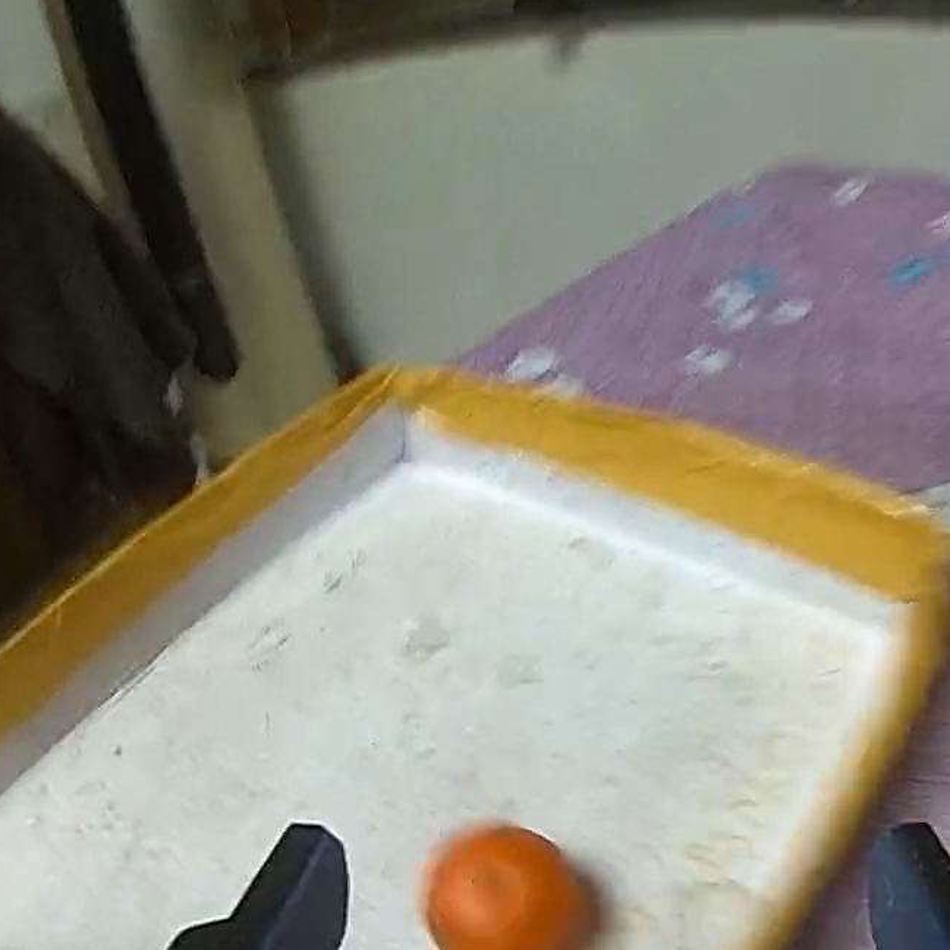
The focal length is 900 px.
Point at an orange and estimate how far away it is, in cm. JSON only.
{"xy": [505, 896], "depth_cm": 17.8}
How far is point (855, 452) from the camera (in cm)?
32.4
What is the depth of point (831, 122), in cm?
111.3
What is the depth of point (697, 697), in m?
0.243
